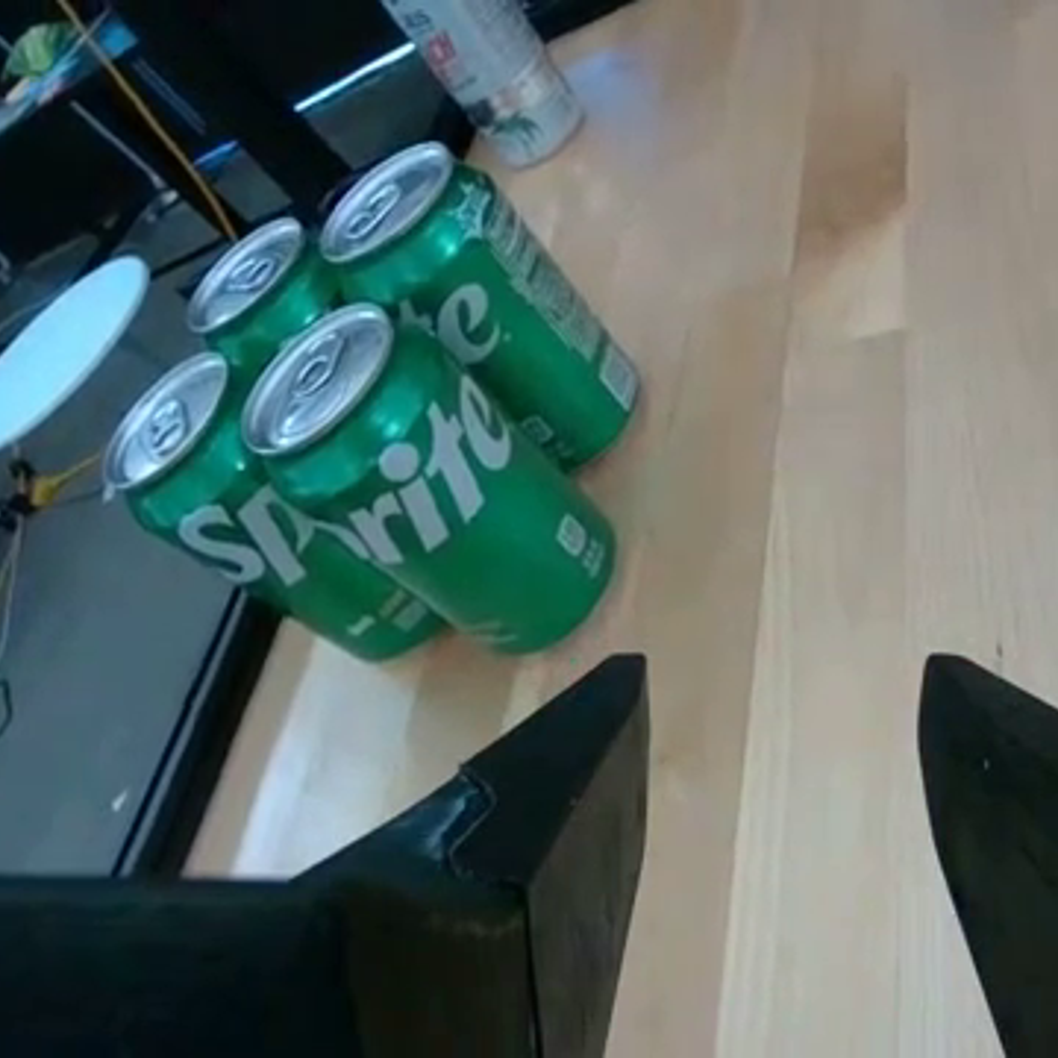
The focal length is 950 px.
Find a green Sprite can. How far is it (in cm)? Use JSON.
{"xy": [183, 471], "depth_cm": 29.4}
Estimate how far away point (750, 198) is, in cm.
42.8
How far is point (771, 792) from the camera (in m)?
0.267
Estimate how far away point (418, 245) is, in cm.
30.3
